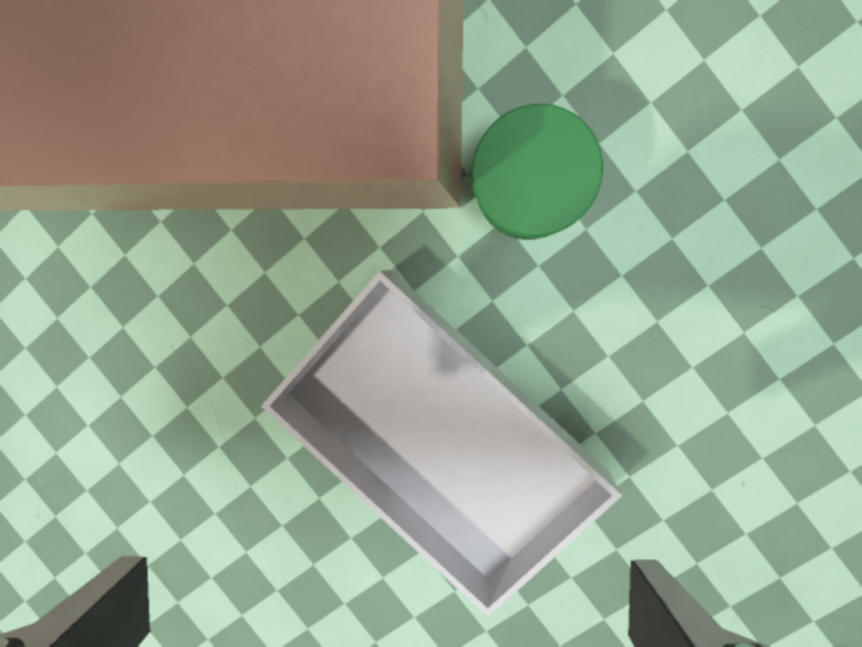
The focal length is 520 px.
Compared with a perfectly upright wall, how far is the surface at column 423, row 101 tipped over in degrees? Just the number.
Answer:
90
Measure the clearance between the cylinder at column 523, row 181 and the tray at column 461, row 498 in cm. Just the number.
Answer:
4
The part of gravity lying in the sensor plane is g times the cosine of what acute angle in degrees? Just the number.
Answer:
80
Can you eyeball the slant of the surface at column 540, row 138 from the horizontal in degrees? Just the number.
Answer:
0
